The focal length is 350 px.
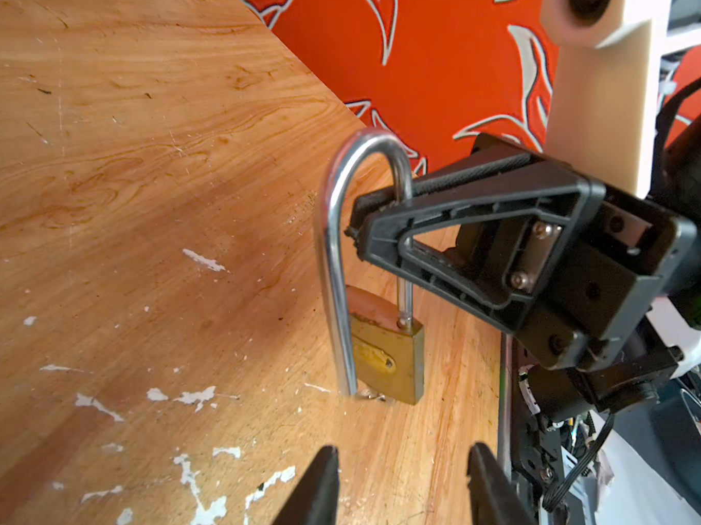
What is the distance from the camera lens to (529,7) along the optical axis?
1.506ft

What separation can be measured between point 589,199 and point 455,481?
242 millimetres

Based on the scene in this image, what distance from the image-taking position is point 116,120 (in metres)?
0.293

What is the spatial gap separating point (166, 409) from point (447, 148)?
1.794ft

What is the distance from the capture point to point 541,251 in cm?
12.3

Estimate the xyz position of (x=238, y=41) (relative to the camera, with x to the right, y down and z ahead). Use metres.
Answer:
(-0.138, -0.265, 0.470)

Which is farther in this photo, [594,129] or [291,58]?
[291,58]

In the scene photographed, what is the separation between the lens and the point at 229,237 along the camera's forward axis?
28.7cm

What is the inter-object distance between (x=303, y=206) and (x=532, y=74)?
0.410 metres

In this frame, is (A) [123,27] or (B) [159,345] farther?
(A) [123,27]

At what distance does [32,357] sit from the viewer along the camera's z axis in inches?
7.36

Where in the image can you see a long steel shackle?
(335, 266)

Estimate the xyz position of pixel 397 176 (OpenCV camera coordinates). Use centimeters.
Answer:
(1.6, -2.6, 11.3)

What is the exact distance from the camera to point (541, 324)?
13.0 cm

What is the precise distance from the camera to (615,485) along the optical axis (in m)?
0.378

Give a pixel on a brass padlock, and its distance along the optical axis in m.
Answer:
(388,360), 0.157 m

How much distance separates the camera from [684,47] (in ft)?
0.328

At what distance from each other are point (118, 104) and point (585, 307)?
35.1 centimetres

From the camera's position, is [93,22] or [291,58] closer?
[93,22]
